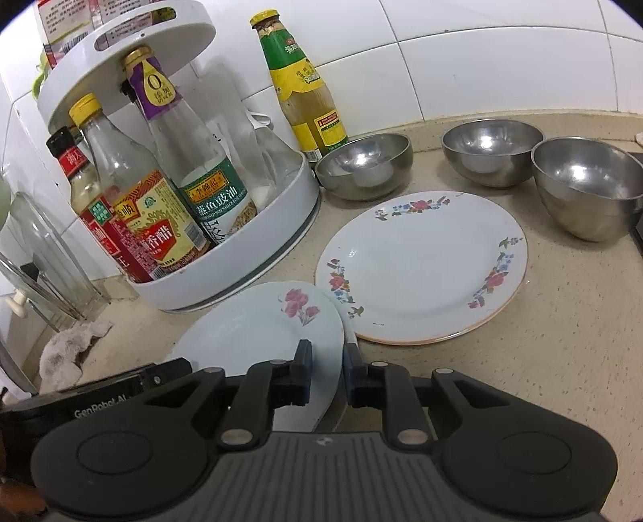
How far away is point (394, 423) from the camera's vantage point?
2.49 inches

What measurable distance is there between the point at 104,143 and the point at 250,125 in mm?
162

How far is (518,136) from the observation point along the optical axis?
0.875 ft

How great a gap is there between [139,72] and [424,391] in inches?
12.71

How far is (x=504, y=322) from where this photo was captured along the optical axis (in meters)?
0.186

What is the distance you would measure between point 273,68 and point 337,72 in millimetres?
102

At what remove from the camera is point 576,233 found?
0.592 feet

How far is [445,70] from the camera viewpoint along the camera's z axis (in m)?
0.322

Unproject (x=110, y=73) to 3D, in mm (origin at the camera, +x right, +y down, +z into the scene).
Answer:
(-223, -212, 197)

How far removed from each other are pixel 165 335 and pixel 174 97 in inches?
10.20

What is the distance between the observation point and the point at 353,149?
1.218ft

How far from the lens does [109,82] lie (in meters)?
0.218

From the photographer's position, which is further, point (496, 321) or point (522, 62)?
point (522, 62)

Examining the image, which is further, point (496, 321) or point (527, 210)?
point (527, 210)

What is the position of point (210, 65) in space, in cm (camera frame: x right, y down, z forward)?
(-19.8, -36.1, 39.1)

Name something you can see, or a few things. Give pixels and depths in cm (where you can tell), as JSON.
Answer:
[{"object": "green-labelled bottle", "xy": [305, 88], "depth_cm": 32.9}, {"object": "white floral plate", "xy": [422, 269], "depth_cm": 23.8}, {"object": "crumpled cloth", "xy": [68, 349]}, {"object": "white two-tier turntable rack", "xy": [281, 224], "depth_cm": 31.4}]

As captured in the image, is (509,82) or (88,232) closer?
(509,82)

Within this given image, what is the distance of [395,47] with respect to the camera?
319 millimetres
